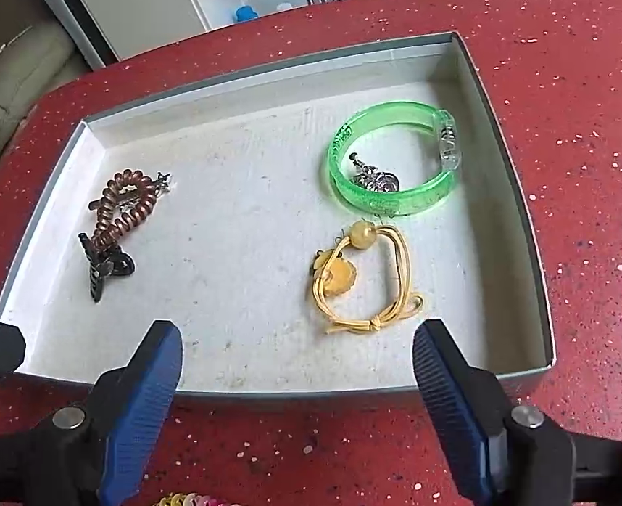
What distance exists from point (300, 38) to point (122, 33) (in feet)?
2.554

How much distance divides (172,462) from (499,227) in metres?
0.191

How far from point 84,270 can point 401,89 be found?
9.53 inches

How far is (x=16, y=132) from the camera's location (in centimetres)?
76.2

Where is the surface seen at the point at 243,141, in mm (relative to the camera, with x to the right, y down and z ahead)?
(-45, -74, 289)

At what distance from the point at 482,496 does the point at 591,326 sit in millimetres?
141

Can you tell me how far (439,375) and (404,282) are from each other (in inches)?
4.11

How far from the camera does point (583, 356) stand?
16.4cm

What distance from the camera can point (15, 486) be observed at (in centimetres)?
6.2

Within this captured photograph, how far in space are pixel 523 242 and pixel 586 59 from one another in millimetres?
187

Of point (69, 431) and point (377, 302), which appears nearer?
point (69, 431)

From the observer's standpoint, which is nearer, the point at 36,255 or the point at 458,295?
the point at 458,295

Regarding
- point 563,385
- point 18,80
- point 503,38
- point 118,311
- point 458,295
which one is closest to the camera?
point 563,385

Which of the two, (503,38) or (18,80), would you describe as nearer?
(503,38)

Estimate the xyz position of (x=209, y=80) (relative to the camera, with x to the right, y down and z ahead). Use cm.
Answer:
(-7.0, -11.8, 28.7)

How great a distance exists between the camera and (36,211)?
267 millimetres

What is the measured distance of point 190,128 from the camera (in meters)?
0.316

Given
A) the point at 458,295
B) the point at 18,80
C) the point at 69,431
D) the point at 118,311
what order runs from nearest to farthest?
the point at 69,431 < the point at 458,295 < the point at 118,311 < the point at 18,80

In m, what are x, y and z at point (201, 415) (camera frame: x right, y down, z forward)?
(-0.051, 0.078, 0.199)

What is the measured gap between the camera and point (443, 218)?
21.5 centimetres

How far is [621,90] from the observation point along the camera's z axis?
9.00 inches

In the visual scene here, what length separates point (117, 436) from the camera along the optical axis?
7.3 centimetres

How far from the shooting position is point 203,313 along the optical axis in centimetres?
22.5
